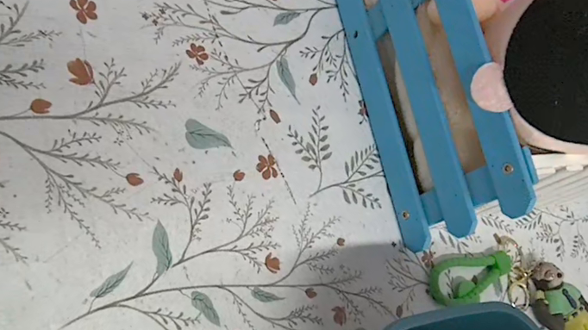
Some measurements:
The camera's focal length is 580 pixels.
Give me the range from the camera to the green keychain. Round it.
46 centimeters
